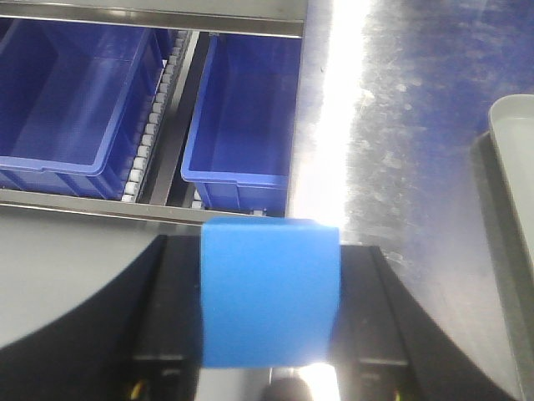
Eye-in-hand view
How wide do my fingers need to spread to hold the blue block at (272,292)?
Options: 0.8 cm | 1.6 cm | 3.2 cm
3.2 cm
Distance of the blue block at (272,292) from the lens?
Options: 19.9 cm | 9.6 cm
9.6 cm
